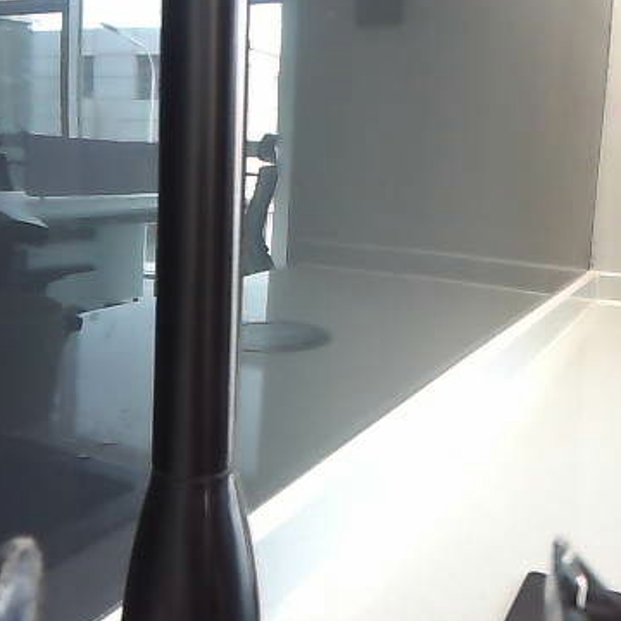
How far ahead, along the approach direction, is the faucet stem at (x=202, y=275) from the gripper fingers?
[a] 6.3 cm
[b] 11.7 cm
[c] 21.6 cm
b
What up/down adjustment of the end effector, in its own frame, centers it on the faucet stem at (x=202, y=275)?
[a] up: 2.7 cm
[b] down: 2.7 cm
b
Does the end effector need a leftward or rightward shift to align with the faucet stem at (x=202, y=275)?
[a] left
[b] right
a
